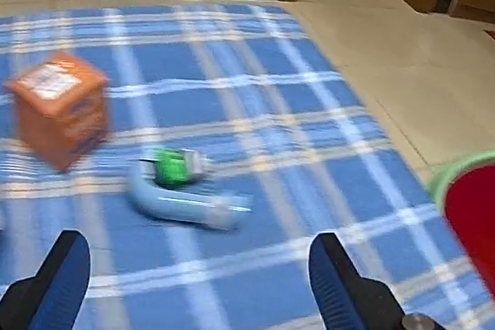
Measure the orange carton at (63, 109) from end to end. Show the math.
Physical size ≈ 6.1 cm
Endpoints: (37, 65), (88, 151)
Apparent size = √((88 - 37)² + (151 - 65)²) = 100 px
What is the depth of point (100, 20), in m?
0.387
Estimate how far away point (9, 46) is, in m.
0.339
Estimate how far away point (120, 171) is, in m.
0.264
